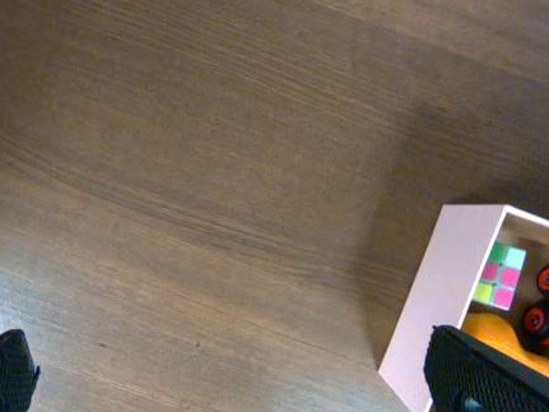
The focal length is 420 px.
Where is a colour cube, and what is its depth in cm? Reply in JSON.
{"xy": [497, 283], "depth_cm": 36.7}
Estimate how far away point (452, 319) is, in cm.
33.2
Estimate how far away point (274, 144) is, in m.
0.432
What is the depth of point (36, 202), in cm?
43.4
